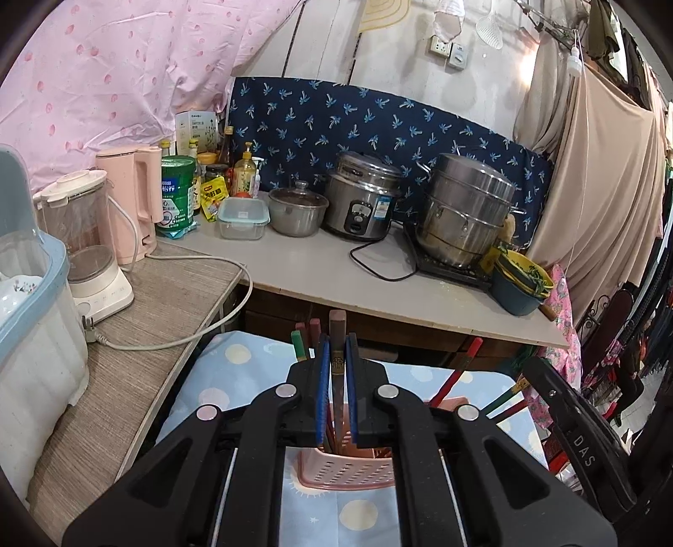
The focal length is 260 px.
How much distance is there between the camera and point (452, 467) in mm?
55

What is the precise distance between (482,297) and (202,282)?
2.579ft

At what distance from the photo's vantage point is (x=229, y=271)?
20.05 inches

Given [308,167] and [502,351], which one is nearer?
[502,351]

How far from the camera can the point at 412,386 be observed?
436 mm

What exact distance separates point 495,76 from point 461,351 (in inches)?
48.36

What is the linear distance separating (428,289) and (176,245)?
698 millimetres

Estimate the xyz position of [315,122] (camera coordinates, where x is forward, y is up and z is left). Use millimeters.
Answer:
(893, 589, 87)

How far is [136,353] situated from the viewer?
0.921ft

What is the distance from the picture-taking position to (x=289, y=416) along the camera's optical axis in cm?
7.1

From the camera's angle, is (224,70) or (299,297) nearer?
(299,297)

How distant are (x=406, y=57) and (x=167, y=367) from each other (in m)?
1.283

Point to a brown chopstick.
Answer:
[337, 370]

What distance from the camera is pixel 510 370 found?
83.1 cm

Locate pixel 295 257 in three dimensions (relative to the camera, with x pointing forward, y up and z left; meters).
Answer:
(0.675, 0.041, 0.111)

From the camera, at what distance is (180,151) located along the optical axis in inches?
28.49

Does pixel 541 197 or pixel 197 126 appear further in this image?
pixel 541 197

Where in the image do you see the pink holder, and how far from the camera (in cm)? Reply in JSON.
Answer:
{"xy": [344, 467], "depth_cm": 20.4}

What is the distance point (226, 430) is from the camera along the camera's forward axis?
0.062m
